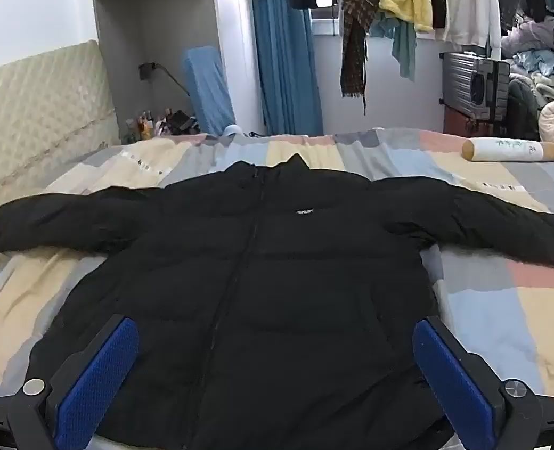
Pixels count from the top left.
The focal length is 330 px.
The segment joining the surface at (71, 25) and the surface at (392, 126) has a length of 221.2 cm.
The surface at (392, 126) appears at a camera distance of 232.8 cm.
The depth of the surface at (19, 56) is 80.0 cm.
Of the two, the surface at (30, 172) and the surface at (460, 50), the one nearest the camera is the surface at (30, 172).
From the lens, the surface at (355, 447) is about 24.6 cm away.
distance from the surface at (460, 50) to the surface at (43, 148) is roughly 244.7 cm
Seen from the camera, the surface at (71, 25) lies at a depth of 102.9 cm.
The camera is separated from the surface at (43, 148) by 89.7 cm.
